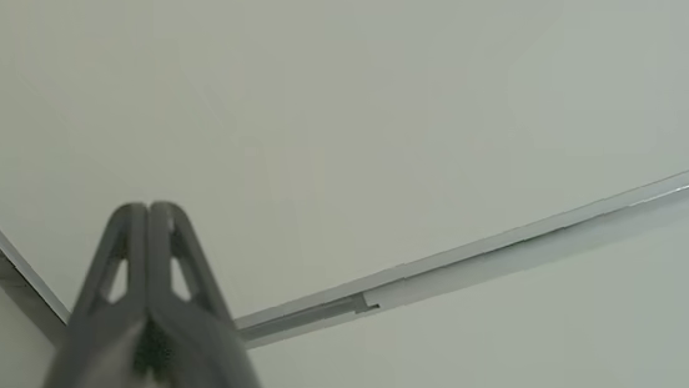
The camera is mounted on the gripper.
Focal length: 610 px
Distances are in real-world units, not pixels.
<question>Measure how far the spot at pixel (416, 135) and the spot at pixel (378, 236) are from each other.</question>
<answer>Roughly 16 cm in a straight line.</answer>
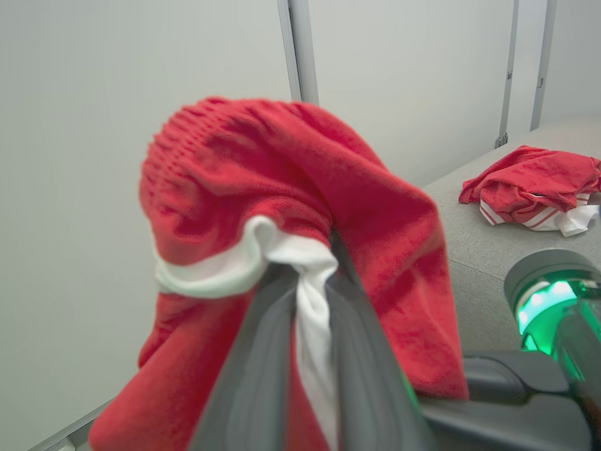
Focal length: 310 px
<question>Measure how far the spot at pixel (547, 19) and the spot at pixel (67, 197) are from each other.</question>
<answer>Roughly 162 cm in a straight line.</answer>
